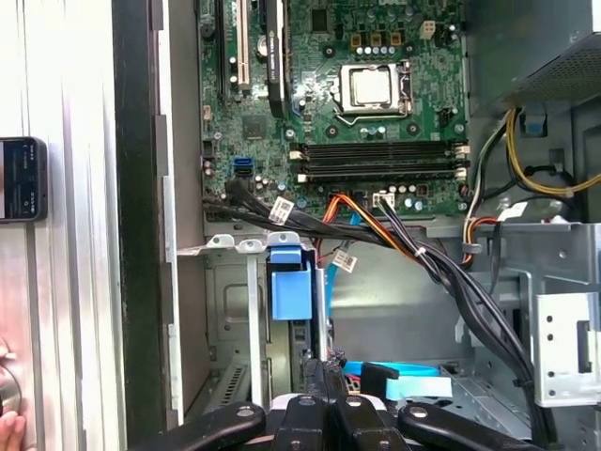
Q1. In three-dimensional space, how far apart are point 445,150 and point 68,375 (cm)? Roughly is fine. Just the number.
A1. 42

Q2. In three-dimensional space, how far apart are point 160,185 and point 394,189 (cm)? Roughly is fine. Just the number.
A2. 21

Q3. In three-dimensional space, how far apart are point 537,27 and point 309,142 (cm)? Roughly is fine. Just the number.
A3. 19

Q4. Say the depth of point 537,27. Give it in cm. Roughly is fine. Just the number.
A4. 25

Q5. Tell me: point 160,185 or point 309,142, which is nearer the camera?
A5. point 160,185

